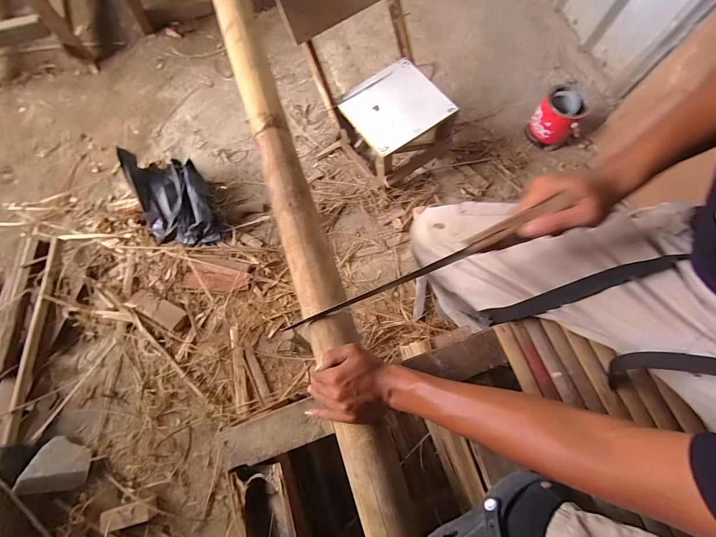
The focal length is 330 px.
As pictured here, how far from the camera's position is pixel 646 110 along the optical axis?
101.5cm

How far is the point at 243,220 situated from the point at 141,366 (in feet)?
1.73

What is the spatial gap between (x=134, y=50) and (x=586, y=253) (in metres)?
1.78

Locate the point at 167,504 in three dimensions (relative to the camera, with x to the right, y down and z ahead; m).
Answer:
(-0.484, 0.603, 0.832)

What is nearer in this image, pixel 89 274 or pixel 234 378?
pixel 234 378

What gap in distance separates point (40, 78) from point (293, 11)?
1190 mm

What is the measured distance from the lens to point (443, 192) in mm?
1156

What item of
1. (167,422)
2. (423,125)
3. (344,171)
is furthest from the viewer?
(344,171)

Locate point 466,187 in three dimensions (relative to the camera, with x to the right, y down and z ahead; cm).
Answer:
(38.4, -28.7, 115.9)

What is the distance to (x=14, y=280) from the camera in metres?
0.97

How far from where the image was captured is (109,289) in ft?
3.34

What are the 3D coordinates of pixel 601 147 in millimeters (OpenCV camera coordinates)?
(827, -412, 1106)

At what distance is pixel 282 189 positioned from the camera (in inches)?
21.13

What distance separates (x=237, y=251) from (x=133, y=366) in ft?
1.43

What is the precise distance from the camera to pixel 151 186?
41.27 inches

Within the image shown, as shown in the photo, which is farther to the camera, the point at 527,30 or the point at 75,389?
the point at 527,30

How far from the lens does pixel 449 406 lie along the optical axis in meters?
0.38

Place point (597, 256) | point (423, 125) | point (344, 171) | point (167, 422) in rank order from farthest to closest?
point (344, 171) → point (423, 125) → point (167, 422) → point (597, 256)

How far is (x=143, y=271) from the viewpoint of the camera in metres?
1.04

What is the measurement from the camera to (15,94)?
1.25 m

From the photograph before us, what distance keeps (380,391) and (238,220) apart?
0.86 m

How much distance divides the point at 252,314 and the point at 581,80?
158.2 cm
